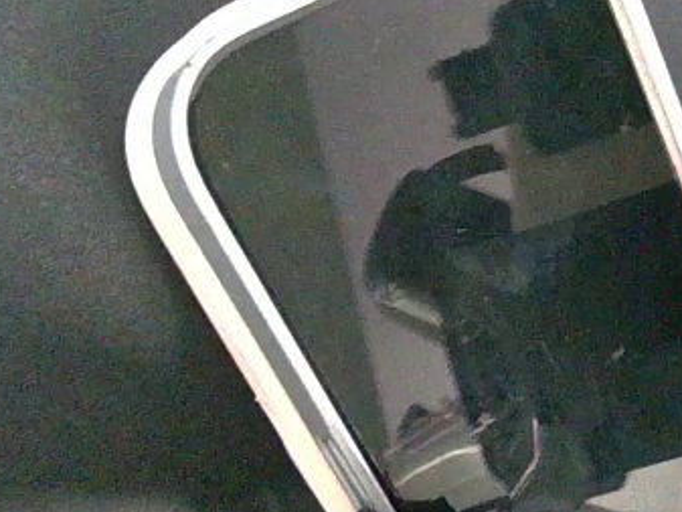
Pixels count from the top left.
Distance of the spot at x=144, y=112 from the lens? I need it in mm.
92 millimetres
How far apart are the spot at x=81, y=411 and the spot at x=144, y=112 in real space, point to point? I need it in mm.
35 millimetres
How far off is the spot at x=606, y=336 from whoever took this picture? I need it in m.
0.114 metres
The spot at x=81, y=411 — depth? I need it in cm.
9.3 centimetres
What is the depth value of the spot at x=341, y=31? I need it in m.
0.100 metres
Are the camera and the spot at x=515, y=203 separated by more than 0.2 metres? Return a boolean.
False
